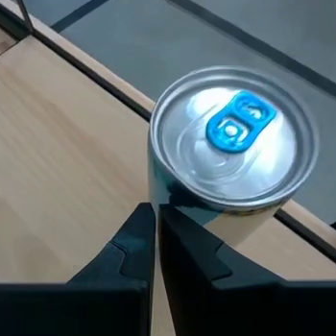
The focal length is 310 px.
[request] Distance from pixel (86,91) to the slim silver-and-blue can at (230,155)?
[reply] 20.8 cm.
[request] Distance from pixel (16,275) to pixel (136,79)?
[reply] 129.4 cm.
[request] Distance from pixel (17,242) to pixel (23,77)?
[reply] 15.6 cm.
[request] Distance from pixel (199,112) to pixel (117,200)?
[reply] 14.0 cm.
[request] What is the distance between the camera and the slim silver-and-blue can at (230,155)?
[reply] 9.7 cm.
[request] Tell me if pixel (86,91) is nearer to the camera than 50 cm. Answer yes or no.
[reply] Yes.
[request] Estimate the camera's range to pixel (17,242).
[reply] 20.9 cm.
